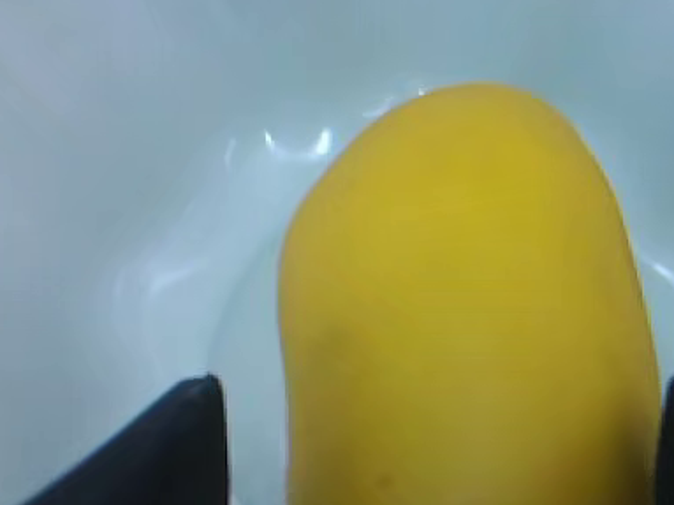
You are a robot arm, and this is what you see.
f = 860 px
- the surface at [219, 268] range from camera: 20 centimeters
- depth of the surface at [416, 222]: 14 centimeters
- camera range to the surface at [567, 226]: 13 centimeters
- camera depth of the surface at [16, 92]: 17 centimeters
- camera range to the surface at [574, 393]: 12 centimeters
